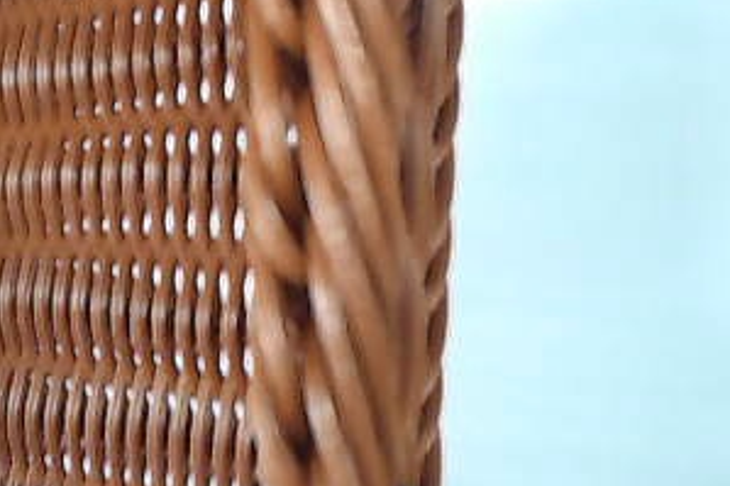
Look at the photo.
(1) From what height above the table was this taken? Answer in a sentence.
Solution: The lens's height over the table is 330 mm.
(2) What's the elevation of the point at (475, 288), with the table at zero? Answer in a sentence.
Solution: Measured up from the table, the point at (475, 288) is at 0 mm.
